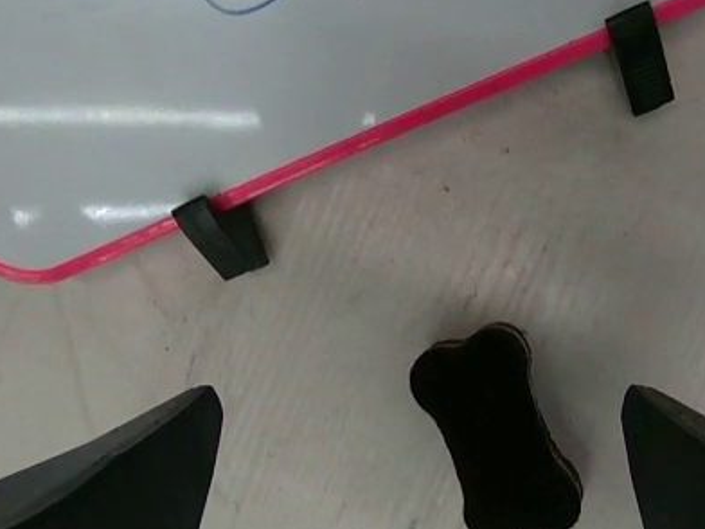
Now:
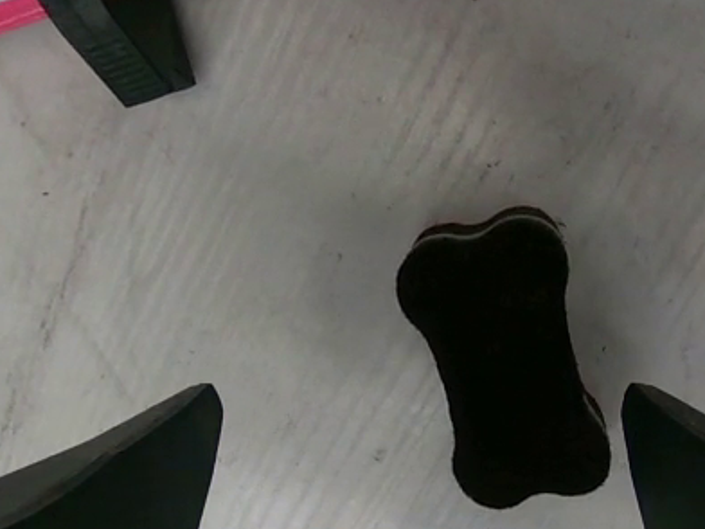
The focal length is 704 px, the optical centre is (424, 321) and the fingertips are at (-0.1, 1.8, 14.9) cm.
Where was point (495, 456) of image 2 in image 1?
[495, 505]
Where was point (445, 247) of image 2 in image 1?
[440, 352]
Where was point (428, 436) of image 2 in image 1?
[449, 504]
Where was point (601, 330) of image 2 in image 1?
[567, 407]
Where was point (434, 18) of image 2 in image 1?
[422, 206]
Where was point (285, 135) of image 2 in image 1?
[329, 292]
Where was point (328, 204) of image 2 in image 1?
[361, 337]
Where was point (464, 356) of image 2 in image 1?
[462, 429]
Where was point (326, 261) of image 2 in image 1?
[362, 379]
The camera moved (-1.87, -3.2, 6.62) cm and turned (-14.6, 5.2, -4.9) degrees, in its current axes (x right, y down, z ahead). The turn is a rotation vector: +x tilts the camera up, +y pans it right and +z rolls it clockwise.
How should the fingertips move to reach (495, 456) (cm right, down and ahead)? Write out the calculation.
Match in image 1: (495, 505)
Lens distortion: small
Without the rotation = (495, 505) rotated by (14.6, -5.2, 4.9) degrees = (421, 324)
Parallax in y = 324 - 456 = -132 px
Pixels from centre = 324 - 321 = 3 px
Depth = (focal length * move down - pixels from centre * move ahead) / parallax = (704 * (-3.2) - 3 * 6.62) / (-132) = (-2252.8 - 19.86) / (-132) = -2272.66 / (-132) = 17.2 cm
Right of the camera = (x - centre x) * depth / focal length = (495 - 424) * 17.2 / 704 = 1.7 cm
Down from the camera = (y - centre y) * depth / focal length = (456 - 321) * 17.2 / 704 = 3.3 cm
Offset = (right, down, depth) - fingertips = (1.7, 3.3, 17.2) - (-0.1, 1.8, 14.9) = (1.8, 1.5, 2.3) cm
If I closed now, would that point be between the fingertips? no
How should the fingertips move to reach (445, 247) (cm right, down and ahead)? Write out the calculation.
Match in image 1: (440, 352)
Lens distortion: small
Without the rotation = (440, 352) rotated by (14.6, -5.2, 4.9) degrees = (380, 169)
Parallax in y = 169 - 247 = -78 px
Pixels from centre = 169 - 321 = -152 px
Depth = (focal length * move down - pixels from centre * move ahead) / parallax = (704 * (-3.2) - (-152) * 6.62) / (-78) = (-2252.8 - (-1006.24)) / (-78) = -1246.56 / (-78) = 16.0 cm
Right of the camera = (x - centre x) * depth / focal length = (445 - 424) * 16.0 / 704 = 0.5 cm
Down from the camera = (y - centre y) * depth / focal length = (247 - 321) * 16.0 / 704 = -1.7 cm
Offset = (right, down, depth) - fingertips = (0.5, -1.7, 16.0) - (-0.1, 1.8, 14.9) = (0.6, -3.5, 1.1) cm
If I closed now, would that point be between the fingertips? no
